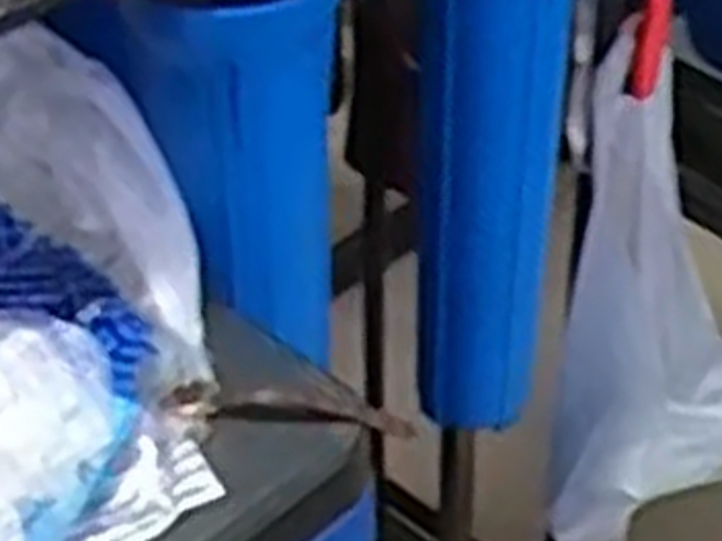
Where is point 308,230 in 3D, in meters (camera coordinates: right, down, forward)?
(-0.033, -0.025, 1.016)

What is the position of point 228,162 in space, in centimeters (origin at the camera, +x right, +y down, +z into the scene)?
(-7.5, -6.1, 90.4)

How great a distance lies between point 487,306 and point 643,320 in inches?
6.06

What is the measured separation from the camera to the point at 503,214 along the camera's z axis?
3.906 feet

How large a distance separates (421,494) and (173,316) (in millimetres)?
769

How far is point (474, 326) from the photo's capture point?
1248 mm

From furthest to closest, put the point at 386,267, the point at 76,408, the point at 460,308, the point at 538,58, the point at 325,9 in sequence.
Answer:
the point at 386,267, the point at 460,308, the point at 538,58, the point at 325,9, the point at 76,408

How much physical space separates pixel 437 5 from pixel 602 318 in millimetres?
379

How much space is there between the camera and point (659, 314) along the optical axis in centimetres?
130.3

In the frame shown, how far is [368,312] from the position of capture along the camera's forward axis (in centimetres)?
155.0

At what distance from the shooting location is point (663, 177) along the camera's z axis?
4.291ft

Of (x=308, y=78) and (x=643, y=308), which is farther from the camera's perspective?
(x=643, y=308)

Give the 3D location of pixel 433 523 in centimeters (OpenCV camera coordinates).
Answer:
(7.5, 25.9, 163.5)

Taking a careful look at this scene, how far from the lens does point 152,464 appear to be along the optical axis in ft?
2.674

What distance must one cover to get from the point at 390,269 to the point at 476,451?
0.715ft

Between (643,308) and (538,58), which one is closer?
(538,58)

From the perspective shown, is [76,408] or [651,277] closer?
[76,408]

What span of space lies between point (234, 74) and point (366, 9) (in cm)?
44.7

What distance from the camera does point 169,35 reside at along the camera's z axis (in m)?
0.872

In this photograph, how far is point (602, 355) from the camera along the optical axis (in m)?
1.335

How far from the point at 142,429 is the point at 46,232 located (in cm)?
16.0

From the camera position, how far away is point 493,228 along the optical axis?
1.193m

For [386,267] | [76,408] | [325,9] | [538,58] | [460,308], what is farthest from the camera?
[386,267]
